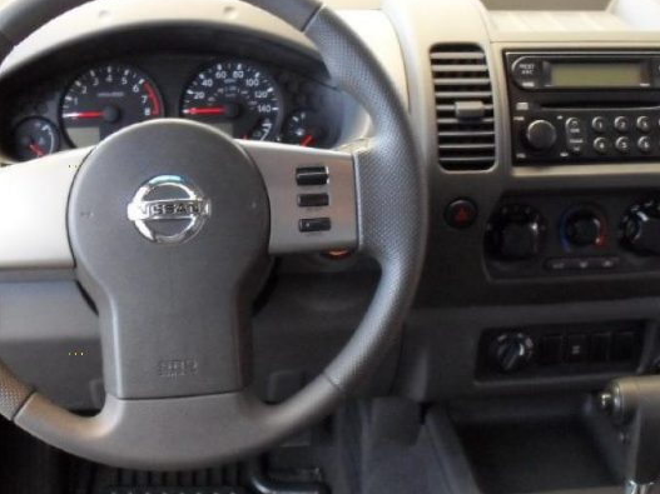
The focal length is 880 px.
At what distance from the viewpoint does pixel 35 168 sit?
0.96 metres

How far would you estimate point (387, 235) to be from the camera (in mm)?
976

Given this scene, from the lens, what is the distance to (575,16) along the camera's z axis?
1284 mm

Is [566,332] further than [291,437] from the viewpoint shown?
Yes

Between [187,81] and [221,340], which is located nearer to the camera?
[221,340]

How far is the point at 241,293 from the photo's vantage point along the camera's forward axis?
0.97 m

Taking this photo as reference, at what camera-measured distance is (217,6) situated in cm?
110

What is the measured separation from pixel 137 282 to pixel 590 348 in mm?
730

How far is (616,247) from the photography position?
1.25 m

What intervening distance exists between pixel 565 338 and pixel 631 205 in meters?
0.23

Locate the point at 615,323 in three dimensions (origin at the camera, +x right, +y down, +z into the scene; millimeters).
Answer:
(430, 115, 1333)

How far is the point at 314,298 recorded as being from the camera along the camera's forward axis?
1.22 m

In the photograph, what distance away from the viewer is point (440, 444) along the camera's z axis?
1.37m

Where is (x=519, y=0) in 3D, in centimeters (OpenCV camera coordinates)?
(27, -36, 130)

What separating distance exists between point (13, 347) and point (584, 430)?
89 cm

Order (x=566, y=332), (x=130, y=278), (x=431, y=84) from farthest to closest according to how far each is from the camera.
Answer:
1. (x=566, y=332)
2. (x=431, y=84)
3. (x=130, y=278)

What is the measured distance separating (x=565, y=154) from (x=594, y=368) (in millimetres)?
383

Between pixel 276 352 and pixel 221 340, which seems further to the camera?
pixel 276 352

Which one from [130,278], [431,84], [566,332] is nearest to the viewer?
[130,278]

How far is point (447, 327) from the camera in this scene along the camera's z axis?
1.28 m

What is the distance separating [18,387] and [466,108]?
0.63 m

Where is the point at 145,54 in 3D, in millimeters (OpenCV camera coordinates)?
(-237, -248, 1147)

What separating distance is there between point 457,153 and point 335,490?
32.0 inches
